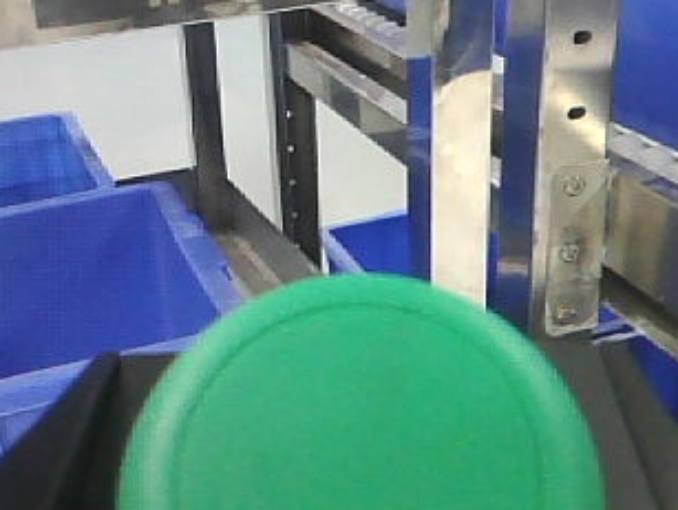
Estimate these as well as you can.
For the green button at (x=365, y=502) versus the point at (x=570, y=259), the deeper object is the point at (x=570, y=259).
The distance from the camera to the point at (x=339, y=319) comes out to 9.1 centimetres.
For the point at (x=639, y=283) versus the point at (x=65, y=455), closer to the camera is the point at (x=65, y=455).
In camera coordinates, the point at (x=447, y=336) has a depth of 9.1 centimetres.
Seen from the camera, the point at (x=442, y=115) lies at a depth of 59.0 centimetres.
